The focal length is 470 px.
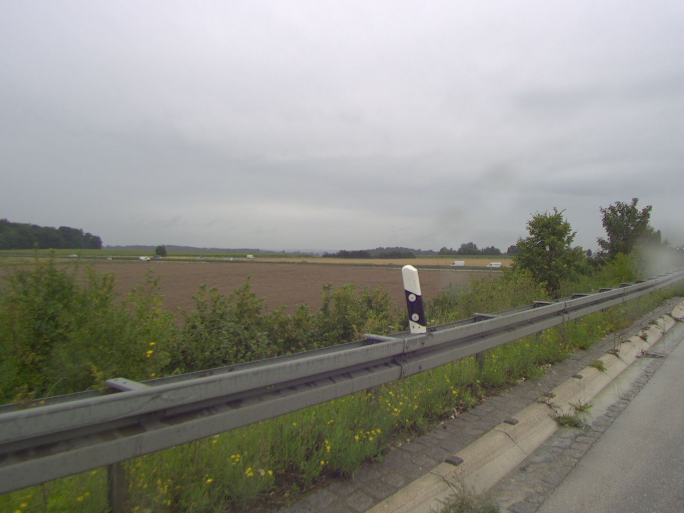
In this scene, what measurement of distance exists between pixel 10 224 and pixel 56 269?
62 cm

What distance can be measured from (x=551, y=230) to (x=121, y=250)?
2089 cm

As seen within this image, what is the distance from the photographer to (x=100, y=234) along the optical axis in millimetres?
5682

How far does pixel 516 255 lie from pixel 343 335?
15.6 m

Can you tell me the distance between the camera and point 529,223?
22.8 meters

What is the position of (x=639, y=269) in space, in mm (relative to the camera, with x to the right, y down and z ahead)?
(16859, 735, 25716)

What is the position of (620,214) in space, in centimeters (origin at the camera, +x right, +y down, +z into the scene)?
(1956, -281, 3205)

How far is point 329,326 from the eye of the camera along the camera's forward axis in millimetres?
10679

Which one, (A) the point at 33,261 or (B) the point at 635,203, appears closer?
(A) the point at 33,261

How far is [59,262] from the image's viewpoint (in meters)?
5.35

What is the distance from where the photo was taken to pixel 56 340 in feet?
17.2

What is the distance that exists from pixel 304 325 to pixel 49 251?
6.21 metres

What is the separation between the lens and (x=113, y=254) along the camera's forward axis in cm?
563

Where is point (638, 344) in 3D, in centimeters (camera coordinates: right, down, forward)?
(488, 140, 749)

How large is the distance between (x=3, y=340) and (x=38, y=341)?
391mm

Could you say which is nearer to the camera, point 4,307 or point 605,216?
point 4,307

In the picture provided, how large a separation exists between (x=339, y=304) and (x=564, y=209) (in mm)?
16760

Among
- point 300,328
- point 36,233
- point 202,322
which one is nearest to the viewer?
point 36,233

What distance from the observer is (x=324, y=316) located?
35.0 feet

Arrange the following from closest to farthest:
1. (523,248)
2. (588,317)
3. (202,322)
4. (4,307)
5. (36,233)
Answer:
(4,307) < (36,233) < (588,317) < (202,322) < (523,248)

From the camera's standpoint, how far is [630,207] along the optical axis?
33.2 m

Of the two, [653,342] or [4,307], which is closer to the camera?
[4,307]

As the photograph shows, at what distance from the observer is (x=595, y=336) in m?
7.36
